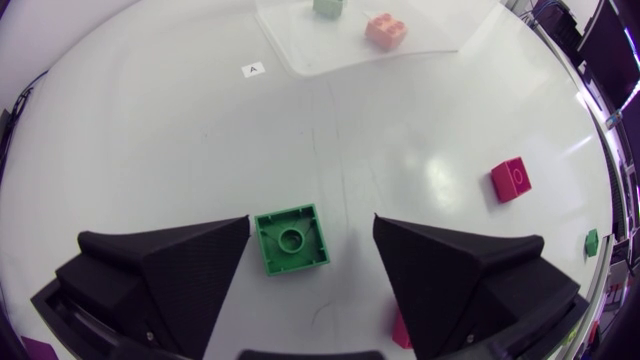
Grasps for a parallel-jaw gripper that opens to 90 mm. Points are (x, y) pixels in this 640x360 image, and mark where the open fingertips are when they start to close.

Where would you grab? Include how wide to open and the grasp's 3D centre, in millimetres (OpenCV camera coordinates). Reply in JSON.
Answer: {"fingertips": [[244, 251], [337, 231]], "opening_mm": 54, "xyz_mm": [-11, 44, 121]}

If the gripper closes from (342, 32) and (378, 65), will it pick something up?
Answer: No

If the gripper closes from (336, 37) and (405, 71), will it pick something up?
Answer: No

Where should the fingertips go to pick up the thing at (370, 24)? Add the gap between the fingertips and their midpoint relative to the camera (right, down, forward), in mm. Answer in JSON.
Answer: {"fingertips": [[364, 27], [403, 55]], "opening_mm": 53, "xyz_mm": [73, -124, 196]}

